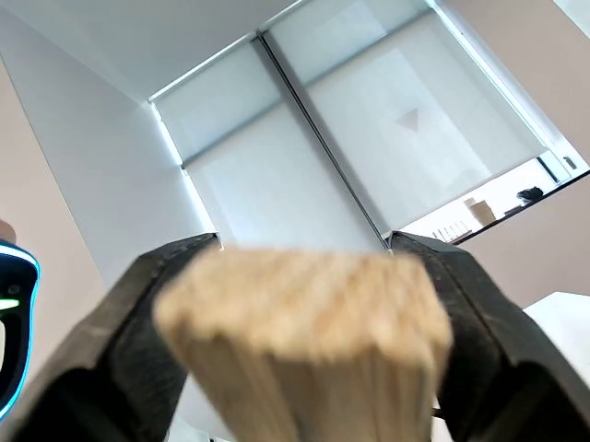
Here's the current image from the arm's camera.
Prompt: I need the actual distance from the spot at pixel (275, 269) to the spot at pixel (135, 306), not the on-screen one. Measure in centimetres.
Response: roughly 3.1 cm

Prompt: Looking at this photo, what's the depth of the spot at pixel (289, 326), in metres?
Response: roughly 0.057 m

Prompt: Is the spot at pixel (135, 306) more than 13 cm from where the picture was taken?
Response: no

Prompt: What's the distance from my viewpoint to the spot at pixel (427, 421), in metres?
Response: roughly 0.058 m

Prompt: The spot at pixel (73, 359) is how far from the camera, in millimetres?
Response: roughly 50 mm

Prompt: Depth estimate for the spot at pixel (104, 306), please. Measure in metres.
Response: roughly 0.060 m

